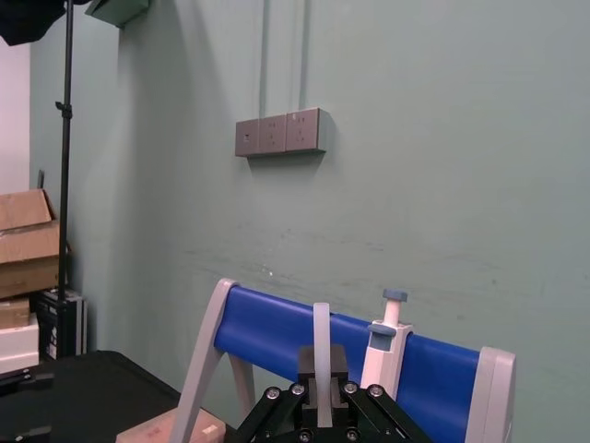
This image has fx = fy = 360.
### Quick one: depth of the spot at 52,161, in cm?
198.8 centimetres

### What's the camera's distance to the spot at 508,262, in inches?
22.3 inches

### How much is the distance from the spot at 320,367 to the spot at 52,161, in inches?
91.7 inches

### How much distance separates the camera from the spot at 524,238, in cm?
55.4 centimetres

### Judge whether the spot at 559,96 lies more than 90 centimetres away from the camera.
No

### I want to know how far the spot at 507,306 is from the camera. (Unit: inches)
22.4 inches

